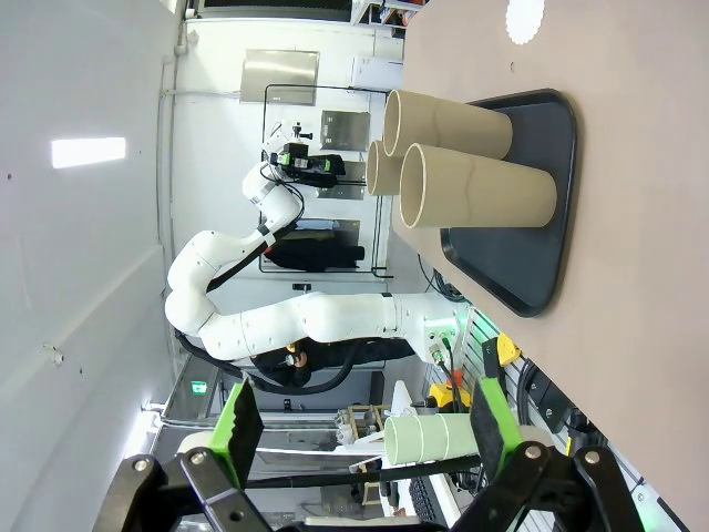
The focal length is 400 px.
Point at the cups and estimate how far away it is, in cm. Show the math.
Location: (476, 200)
Edge pixels: (476, 155), (476, 227)
Size in the image = 227 − 155 = 72 px
Actual size ≈ 7.3 cm
Distance = focal length × actual size ÷ size in the image = 400 × 7.3 ÷ 72 = 40.6 cm
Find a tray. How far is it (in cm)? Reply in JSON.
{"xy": [543, 267], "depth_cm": 41.7}
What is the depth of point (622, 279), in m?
0.300
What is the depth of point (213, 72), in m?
3.710
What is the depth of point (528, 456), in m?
0.090
